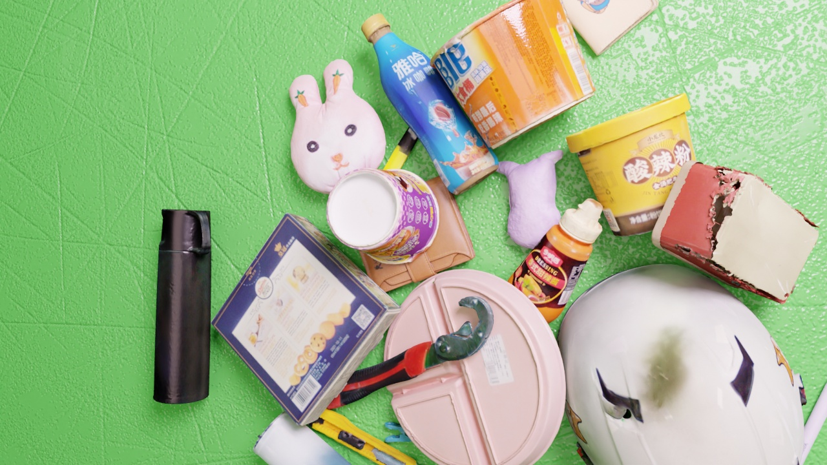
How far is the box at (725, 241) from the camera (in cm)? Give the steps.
Edges: (668, 194), (806, 260)
True span across the line of sight ~ 13.9 cm
Span in pixels = sqrt((806 - 668)**2 + (260 - 194)**2) = 153 px
Focal length ~ 590 px
Distance from the camera = focal length * true span / span in pixels = 590 * 13.9 / 153 = 53.6 cm
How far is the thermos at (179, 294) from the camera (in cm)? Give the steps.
Edges: (185, 210), (180, 403)
True span across the line of sight ~ 24.5 cm
Span in pixels = sqrt((185 - 180)**2 + (403 - 210)**2) = 193 px
Distance from the camera = focal length * true span / span in pixels = 590 * 24.5 / 193 = 74.9 cm
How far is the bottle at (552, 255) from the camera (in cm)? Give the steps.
Edges: (602, 206), (527, 297)
True span across the line of sight ~ 12.4 cm
Span in pixels = sqrt((602 - 527)**2 + (297 - 206)**2) = 118 px
Distance from the camera = focal length * true span / span in pixels = 590 * 12.4 / 118 = 62.0 cm
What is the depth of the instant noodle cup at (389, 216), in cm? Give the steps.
Edges: (326, 216), (439, 216)
True span across the line of sight ~ 12.2 cm
Span in pixels = 439 - 326 = 113 px
Distance from the camera = focal length * true span / span in pixels = 590 * 12.2 / 113 = 63.7 cm
